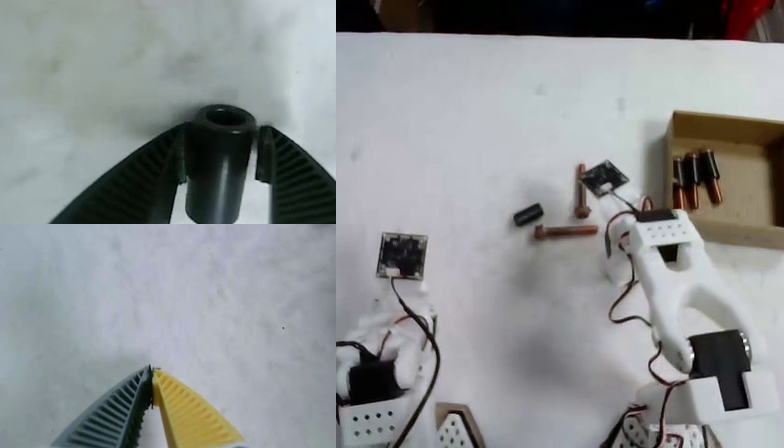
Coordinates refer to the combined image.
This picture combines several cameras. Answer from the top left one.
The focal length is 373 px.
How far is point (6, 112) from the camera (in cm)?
13.1
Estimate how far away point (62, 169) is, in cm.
13.9
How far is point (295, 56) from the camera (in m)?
0.13
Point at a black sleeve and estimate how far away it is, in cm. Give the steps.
Location: (216, 183)
Opposite edges: (184, 158), (246, 172)
Size in the image = √((246 - 184)² + (172 - 158)²) = 64 px
Physical size ≈ 2.1 cm
Distance from the camera = focal length · physical size / size in the image = 373 · 2.1 / 64 = 12.2 cm
